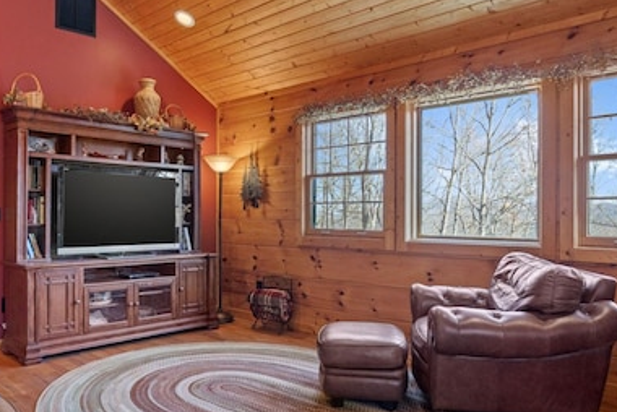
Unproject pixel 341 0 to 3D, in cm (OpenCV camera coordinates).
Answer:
(24, -157, 406)

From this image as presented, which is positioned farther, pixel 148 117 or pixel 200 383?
pixel 148 117

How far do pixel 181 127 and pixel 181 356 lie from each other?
230 cm

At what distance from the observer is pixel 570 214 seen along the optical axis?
3648mm

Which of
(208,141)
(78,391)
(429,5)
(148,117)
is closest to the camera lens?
(78,391)

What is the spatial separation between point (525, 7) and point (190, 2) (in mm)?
2696

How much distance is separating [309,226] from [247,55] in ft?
5.74

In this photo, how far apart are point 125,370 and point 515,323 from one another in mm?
2637

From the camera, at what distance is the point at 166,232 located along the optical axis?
5.00 m

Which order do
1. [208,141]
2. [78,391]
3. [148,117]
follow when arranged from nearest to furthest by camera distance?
1. [78,391]
2. [148,117]
3. [208,141]

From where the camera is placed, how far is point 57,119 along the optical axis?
4146 millimetres

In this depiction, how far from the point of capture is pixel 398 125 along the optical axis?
4514 millimetres

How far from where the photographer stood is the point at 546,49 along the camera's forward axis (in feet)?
12.3

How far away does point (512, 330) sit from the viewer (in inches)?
108

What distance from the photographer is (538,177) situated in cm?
384

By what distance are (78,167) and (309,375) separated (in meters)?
2.61

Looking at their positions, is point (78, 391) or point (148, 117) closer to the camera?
point (78, 391)

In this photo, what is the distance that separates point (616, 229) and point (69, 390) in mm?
3704

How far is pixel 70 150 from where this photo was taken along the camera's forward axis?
4313mm

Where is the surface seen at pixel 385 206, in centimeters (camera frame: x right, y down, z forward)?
(65, 1, 459)

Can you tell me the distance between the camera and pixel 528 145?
398 centimetres

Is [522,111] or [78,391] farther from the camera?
[522,111]

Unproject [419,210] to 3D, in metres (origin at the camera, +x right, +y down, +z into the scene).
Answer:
(0.92, 0.04, 4.48)
